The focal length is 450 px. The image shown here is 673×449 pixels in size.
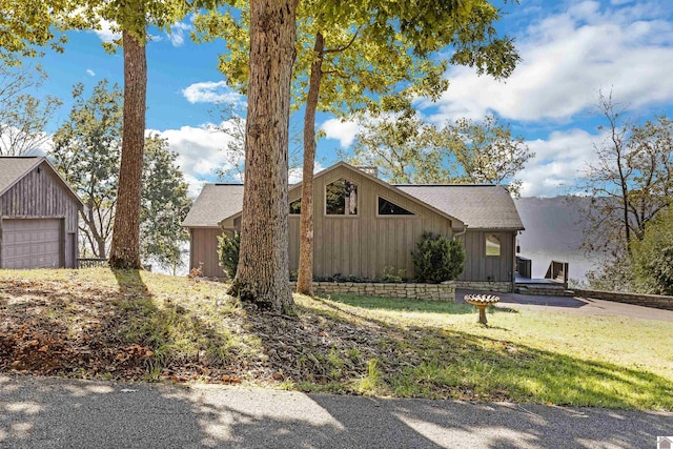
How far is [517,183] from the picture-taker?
89.2 ft

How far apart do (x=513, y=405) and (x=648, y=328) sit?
850 cm

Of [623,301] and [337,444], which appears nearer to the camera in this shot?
[337,444]

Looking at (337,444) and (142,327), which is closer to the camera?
(337,444)

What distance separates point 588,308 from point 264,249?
11.7 meters

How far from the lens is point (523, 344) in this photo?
22.1ft

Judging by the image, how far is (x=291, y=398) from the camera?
368 centimetres

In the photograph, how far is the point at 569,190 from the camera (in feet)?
71.5

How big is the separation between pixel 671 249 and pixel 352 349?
14.4 m

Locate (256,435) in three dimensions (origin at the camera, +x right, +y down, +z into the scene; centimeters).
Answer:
(-53, 139, 296)

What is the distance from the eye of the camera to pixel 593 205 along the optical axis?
21469 mm

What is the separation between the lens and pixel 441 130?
2791cm

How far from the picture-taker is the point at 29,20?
10.2 meters

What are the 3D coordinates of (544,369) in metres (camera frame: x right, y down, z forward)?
(2.39, 1.67, 5.20)

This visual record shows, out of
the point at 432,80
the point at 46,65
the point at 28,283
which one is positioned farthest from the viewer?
the point at 46,65

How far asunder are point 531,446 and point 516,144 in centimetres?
2624

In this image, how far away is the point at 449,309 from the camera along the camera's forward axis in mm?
12148

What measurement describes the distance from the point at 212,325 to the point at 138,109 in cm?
597

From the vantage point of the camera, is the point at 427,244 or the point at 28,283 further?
the point at 427,244

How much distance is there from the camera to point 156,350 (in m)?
4.36

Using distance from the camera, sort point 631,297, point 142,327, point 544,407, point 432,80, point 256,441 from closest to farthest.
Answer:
1. point 256,441
2. point 544,407
3. point 142,327
4. point 432,80
5. point 631,297

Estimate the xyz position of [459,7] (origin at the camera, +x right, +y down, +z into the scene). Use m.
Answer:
(1.63, -2.89, 6.01)

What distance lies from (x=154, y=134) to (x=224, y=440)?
82.1 ft
